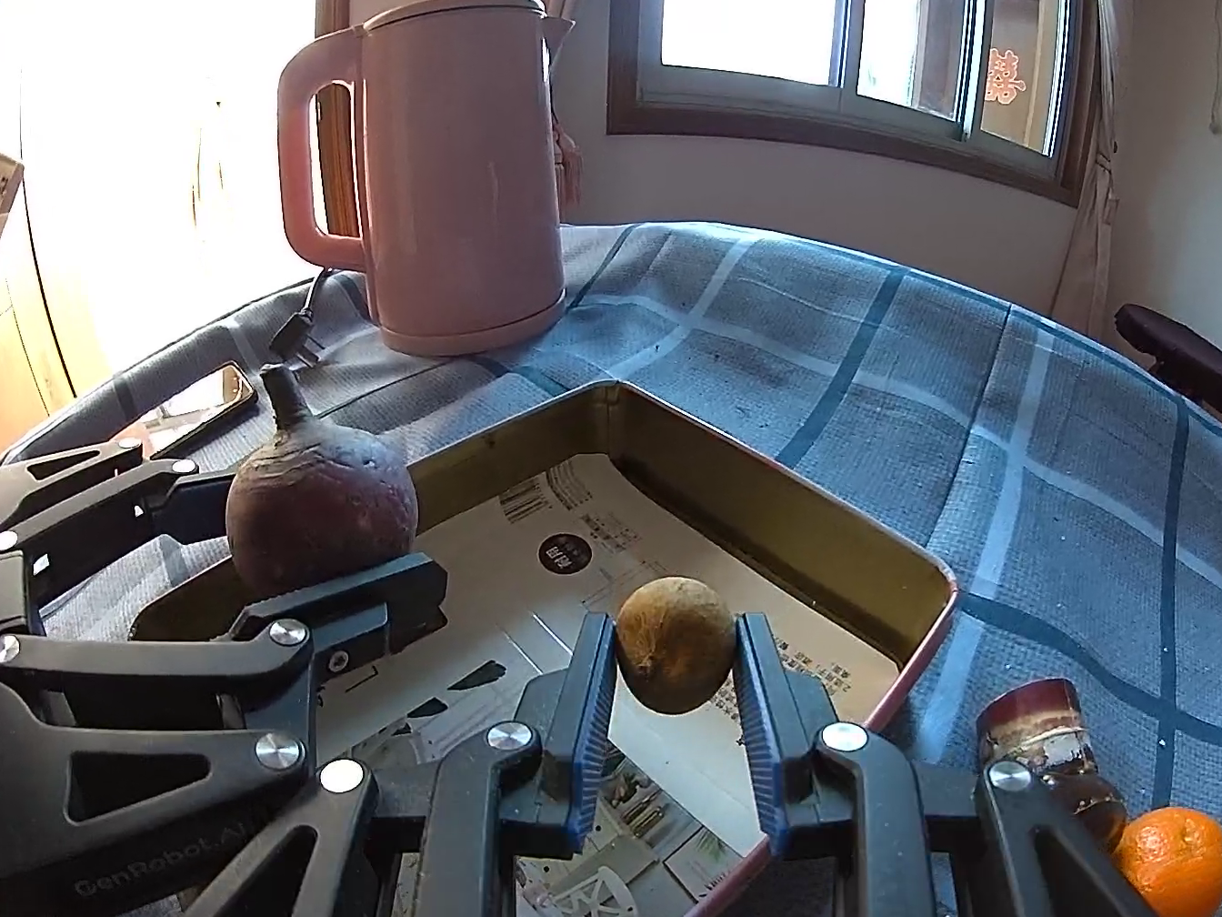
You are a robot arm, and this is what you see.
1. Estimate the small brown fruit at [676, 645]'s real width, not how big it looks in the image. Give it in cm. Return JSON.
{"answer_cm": 2.4}
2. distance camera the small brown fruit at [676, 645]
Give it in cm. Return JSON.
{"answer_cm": 10.5}
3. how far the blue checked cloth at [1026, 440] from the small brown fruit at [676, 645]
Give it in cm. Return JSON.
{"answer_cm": 24.1}
